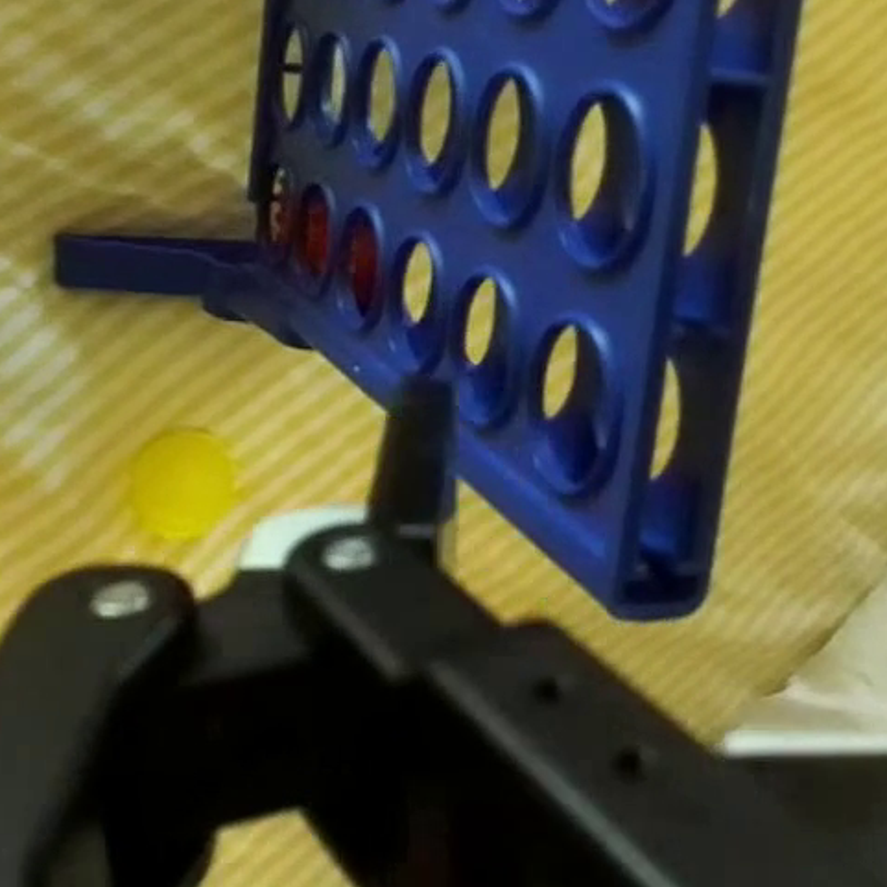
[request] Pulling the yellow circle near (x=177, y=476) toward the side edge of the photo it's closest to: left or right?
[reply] left
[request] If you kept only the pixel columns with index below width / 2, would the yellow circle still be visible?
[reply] yes
